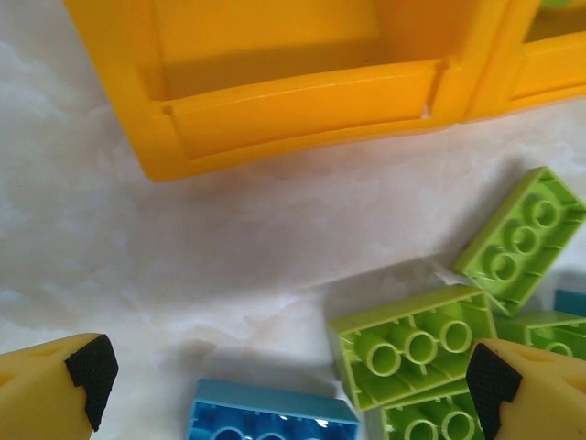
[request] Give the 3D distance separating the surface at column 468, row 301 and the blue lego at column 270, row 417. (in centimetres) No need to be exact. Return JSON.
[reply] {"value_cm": 9}
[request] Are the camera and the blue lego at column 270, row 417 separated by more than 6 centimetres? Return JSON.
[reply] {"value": true}
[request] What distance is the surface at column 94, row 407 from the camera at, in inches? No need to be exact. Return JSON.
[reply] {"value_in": 3}
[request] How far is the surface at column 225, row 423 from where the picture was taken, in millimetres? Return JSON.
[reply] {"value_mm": 131}
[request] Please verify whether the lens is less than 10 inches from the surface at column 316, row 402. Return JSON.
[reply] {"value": true}
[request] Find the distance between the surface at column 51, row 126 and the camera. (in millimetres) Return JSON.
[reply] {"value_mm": 147}
